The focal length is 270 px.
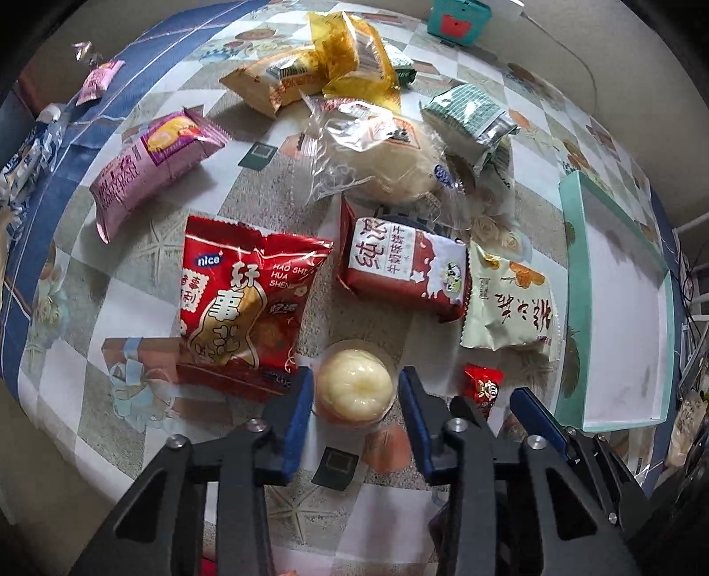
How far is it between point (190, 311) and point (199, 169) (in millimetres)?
120

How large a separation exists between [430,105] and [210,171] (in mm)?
155

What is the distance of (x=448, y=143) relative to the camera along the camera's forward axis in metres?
0.153

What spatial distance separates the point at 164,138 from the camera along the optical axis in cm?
11.8

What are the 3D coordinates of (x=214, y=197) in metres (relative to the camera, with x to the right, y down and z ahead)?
(-0.091, -0.070, 0.152)

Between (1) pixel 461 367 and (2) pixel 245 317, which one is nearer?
(2) pixel 245 317

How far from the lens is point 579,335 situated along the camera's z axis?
15.2 centimetres

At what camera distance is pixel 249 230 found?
4.41 inches

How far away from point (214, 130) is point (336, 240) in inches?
4.62

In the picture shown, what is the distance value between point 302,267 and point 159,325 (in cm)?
10.2

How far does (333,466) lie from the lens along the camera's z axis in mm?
132

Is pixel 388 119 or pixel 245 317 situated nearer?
pixel 245 317

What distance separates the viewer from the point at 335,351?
0.479 ft

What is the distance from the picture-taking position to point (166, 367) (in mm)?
130

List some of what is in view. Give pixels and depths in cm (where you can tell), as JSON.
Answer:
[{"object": "pink packet", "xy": [146, 166], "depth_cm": 11.6}, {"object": "clear-wrapped bun", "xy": [381, 155]}, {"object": "big red peanut bag", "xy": [242, 306], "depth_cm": 10.1}, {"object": "red-and-white biscuit pack", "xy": [401, 264], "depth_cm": 13.4}, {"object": "green-white packet", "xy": [470, 118], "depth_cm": 13.6}, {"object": "pale round jelly cup", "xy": [356, 384], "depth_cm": 11.0}]

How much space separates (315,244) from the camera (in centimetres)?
11.5

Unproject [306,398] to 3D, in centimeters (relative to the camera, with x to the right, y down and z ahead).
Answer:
(-1.8, 3.6, 10.0)

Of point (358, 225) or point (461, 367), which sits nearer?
point (358, 225)
